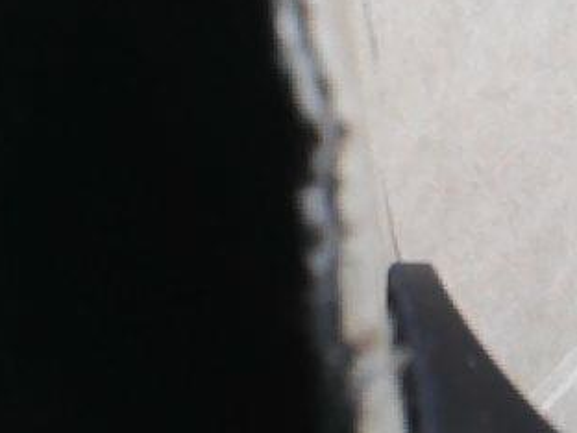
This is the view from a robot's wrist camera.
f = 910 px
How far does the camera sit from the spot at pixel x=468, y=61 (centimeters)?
18.8 centimeters

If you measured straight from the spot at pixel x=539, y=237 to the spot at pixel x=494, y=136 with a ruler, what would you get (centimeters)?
3.0 centimeters

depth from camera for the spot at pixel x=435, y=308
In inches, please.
4.0 inches

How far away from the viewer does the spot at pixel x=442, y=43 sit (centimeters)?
18.2 centimeters

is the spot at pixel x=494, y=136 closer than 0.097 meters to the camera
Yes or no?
No

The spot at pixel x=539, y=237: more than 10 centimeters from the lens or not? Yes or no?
Yes

